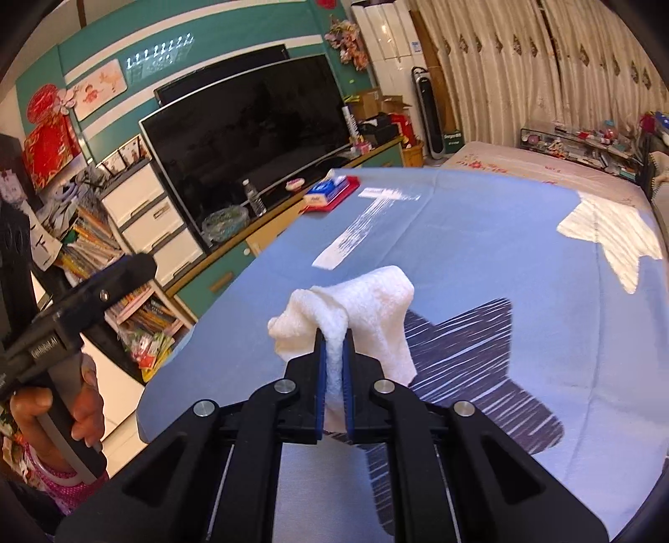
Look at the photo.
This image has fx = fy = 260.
[request] How much extra depth does the blue table @ (480, 259) have over the crumpled white paper towel @ (364, 308)?
[reply] 11.6 centimeters
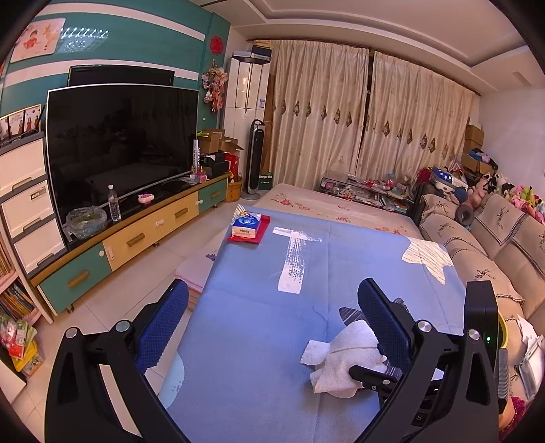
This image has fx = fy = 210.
[request] How much extra depth does the TV cabinet @ (136, 235) have over the spot at pixel (220, 274)?
[reply] 85.5 centimeters
